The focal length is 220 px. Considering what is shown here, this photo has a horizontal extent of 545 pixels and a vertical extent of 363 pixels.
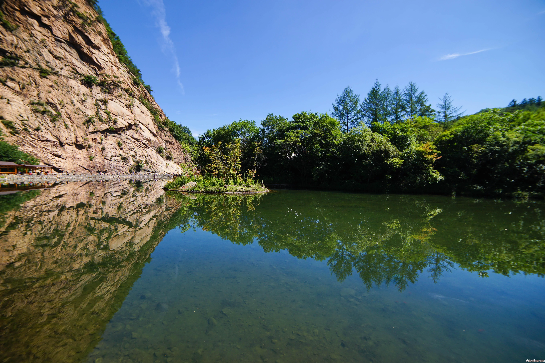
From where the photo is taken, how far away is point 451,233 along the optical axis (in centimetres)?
656

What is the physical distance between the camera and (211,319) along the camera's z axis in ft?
8.67

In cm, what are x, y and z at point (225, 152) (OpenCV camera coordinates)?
(-500, -312, 2334)

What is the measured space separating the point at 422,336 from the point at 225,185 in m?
16.0

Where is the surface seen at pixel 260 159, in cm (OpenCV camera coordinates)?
(-157, -290, 2822)

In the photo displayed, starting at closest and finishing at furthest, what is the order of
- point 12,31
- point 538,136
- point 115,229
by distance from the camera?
point 115,229
point 538,136
point 12,31

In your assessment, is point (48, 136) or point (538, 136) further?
point (48, 136)

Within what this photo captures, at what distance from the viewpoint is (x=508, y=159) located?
1570 centimetres

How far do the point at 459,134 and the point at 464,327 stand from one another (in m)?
21.2

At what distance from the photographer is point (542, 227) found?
7.28m

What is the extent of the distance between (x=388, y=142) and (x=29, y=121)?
3511 centimetres

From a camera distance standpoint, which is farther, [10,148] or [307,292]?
[10,148]

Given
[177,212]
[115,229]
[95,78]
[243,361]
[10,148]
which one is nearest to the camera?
[243,361]

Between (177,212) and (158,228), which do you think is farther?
(177,212)

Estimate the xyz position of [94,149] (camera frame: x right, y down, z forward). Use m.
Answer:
(-22.50, -4.10, 27.50)

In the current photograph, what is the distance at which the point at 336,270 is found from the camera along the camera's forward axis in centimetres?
412

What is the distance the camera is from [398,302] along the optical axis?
310 cm

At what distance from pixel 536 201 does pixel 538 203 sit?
116 cm

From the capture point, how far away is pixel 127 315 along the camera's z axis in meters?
2.69

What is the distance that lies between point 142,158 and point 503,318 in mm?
38097

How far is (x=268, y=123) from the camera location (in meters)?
29.7

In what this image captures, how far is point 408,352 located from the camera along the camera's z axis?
221 cm

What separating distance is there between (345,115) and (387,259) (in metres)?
32.6
